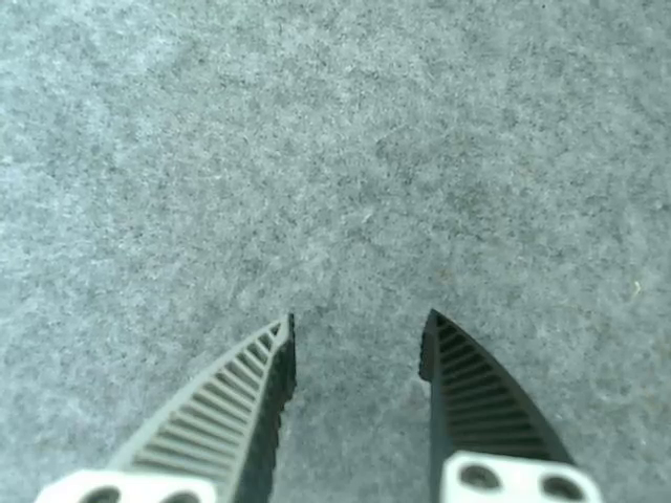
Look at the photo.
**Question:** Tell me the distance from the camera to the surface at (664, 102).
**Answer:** 184 mm

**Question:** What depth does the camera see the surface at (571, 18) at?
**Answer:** 181 mm

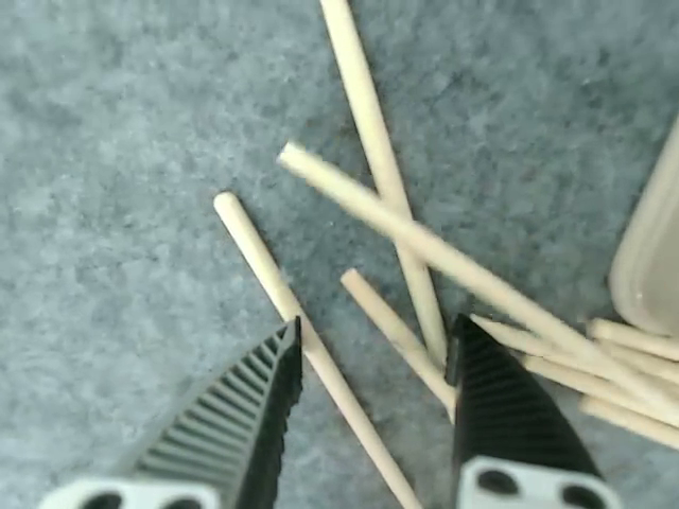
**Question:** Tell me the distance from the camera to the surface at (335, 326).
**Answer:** 116 mm

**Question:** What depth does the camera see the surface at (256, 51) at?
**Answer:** 90 mm

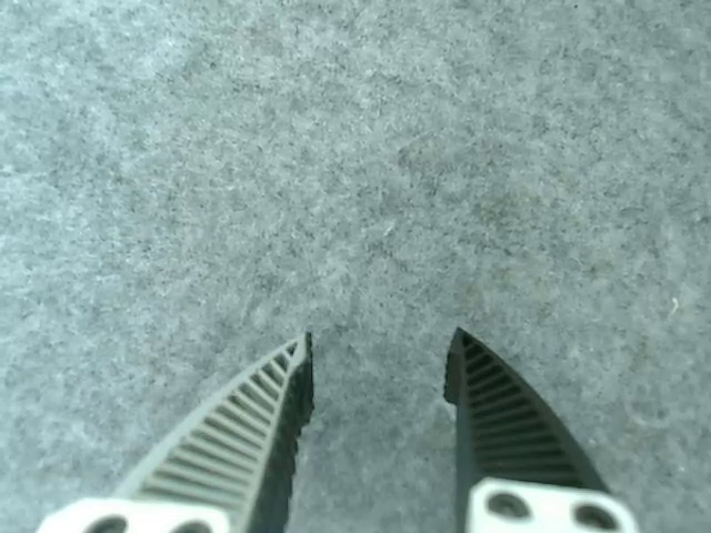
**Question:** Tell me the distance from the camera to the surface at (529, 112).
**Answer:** 169 mm

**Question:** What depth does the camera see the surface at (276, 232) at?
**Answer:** 147 mm

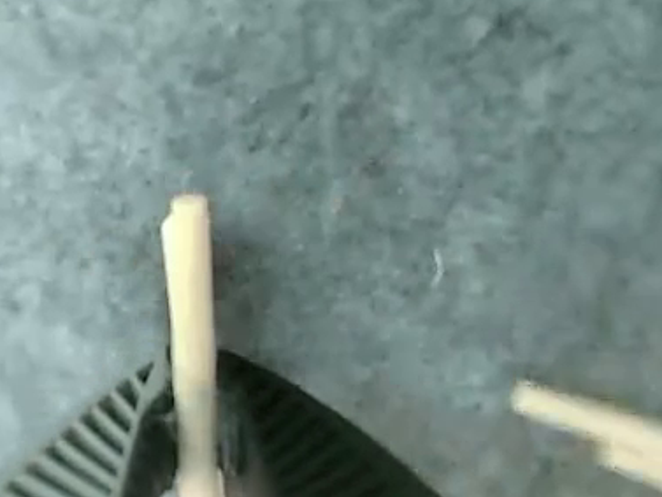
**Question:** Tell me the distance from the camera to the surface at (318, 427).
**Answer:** 107 mm

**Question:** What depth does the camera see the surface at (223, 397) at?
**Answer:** 115 mm

